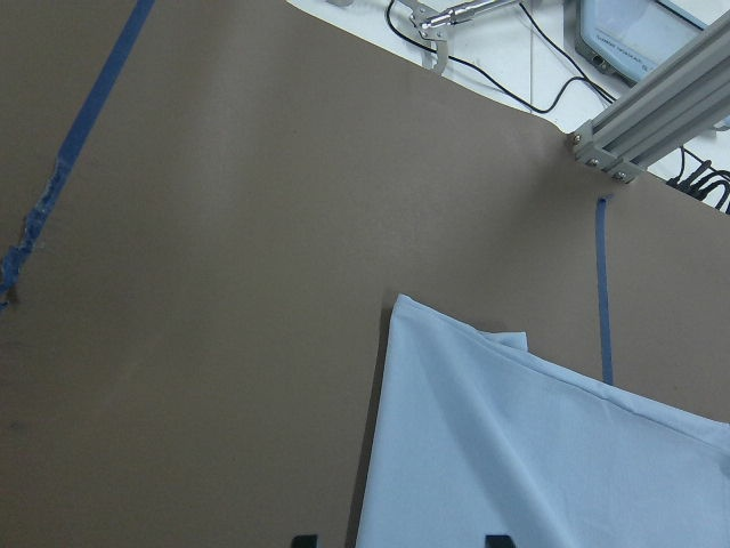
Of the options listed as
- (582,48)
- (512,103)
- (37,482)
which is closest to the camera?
(37,482)

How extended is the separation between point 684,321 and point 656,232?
8.6 centimetres

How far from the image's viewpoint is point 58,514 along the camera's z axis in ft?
0.791

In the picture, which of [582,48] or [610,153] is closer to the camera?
[610,153]

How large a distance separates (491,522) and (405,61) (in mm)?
354

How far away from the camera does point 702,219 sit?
1.748 feet

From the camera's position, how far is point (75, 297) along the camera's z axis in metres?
0.277

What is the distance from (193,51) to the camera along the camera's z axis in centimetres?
36.2

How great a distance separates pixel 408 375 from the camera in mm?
338

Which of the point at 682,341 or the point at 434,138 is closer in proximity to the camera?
the point at 434,138

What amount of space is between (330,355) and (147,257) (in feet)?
0.392

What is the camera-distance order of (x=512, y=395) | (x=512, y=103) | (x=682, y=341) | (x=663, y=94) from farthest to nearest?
(x=512, y=103) → (x=682, y=341) → (x=663, y=94) → (x=512, y=395)

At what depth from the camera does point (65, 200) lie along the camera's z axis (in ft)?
0.960

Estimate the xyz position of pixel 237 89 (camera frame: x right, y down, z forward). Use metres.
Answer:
(-0.088, -0.129, 0.365)

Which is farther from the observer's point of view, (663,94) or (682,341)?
(682,341)

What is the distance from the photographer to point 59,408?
256mm

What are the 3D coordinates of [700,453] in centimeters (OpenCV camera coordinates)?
(26.3, 13.9, 41.5)

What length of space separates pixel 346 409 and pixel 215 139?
0.625ft

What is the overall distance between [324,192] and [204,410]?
6.40 inches

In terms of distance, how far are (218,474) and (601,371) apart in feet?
0.949

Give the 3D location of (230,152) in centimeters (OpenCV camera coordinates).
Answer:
(-8.8, -8.1, 34.6)

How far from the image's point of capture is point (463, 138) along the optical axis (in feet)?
1.433

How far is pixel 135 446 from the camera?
0.263m
